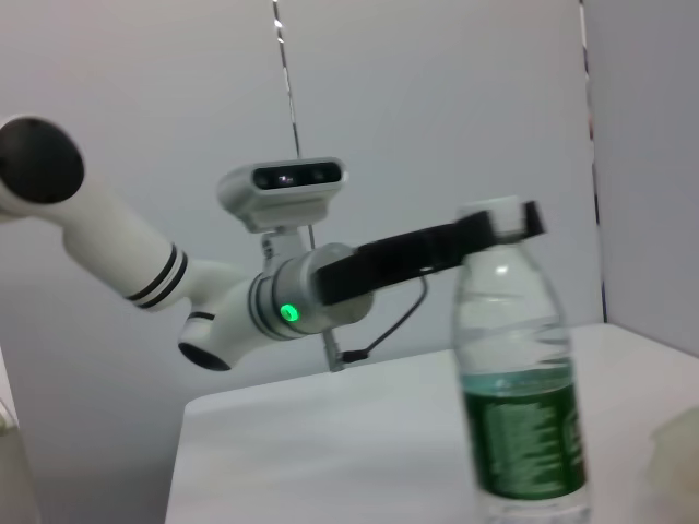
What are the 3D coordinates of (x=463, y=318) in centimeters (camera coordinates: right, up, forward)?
(6.5, -3.3, 40.2)

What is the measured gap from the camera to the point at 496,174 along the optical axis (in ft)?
2.938

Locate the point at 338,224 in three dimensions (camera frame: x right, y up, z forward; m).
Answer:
(-0.025, 0.053, 0.871)

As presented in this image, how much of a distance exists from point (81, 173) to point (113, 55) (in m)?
0.385

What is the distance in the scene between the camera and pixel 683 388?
69.9 centimetres

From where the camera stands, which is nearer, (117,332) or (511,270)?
(511,270)

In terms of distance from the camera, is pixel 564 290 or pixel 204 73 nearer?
pixel 204 73

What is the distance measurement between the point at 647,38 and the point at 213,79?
0.506m

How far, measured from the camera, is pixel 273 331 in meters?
0.512

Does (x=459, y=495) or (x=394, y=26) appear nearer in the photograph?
(x=459, y=495)

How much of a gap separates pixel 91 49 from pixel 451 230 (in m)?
0.576

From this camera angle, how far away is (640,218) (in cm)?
83.1

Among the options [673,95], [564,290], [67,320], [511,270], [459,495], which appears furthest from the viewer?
[564,290]

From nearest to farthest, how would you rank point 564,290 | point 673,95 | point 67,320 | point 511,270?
point 511,270 < point 673,95 < point 67,320 < point 564,290

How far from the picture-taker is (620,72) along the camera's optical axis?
2.667 feet

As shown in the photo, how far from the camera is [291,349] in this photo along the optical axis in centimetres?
89.0

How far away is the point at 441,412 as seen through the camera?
711 mm

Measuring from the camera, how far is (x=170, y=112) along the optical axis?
81.2cm

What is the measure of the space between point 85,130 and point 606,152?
0.658 meters

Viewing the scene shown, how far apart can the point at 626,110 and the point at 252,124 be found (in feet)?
1.512

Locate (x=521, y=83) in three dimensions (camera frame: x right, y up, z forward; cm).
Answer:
(21.7, 23.8, 87.8)

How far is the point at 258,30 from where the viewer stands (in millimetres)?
811

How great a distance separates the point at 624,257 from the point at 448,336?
0.839ft
